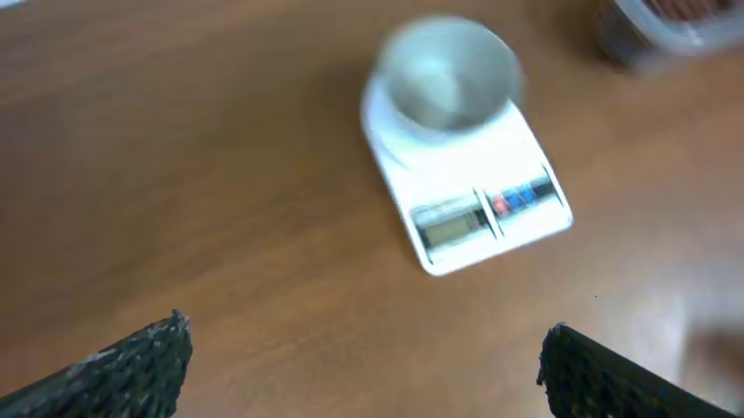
<question>What's the sideways correction so the jaws line up with the scale at pixel (473, 186)?</question>
<answer>right by 9.6 cm</answer>
